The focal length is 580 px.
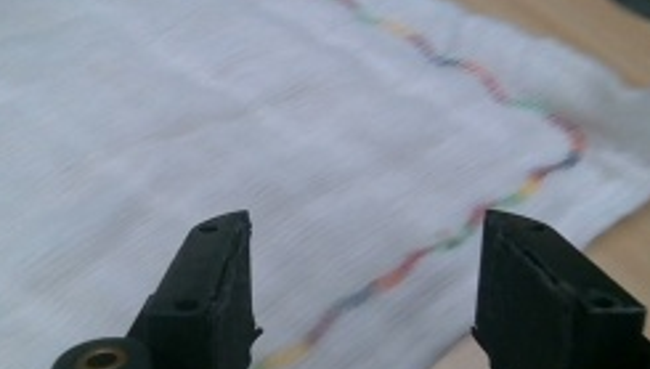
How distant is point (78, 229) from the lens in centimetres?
16.9

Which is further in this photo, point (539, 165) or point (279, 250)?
point (539, 165)

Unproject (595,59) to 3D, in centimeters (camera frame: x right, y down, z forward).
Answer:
(11.2, -5.2, 24.3)

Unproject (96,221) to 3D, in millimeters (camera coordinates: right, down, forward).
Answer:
(-69, 11, 172)

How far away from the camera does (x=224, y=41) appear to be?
217 millimetres

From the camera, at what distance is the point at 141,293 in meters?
0.16

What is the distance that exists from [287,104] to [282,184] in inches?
1.31

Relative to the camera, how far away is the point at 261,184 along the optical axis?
0.19 metres

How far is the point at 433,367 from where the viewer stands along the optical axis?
164 millimetres

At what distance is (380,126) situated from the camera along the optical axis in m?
0.21

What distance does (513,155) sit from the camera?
0.687 feet

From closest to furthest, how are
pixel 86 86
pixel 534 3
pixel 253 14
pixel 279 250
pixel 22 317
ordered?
pixel 22 317 → pixel 279 250 → pixel 86 86 → pixel 253 14 → pixel 534 3

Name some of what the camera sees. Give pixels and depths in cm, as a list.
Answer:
- cloth [22, 123]: 18.5 cm

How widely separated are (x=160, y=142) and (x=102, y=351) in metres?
0.13

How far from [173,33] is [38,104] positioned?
0.180 feet

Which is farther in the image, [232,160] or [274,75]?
[274,75]

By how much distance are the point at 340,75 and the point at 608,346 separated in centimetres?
16.1

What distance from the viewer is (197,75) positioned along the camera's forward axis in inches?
8.14
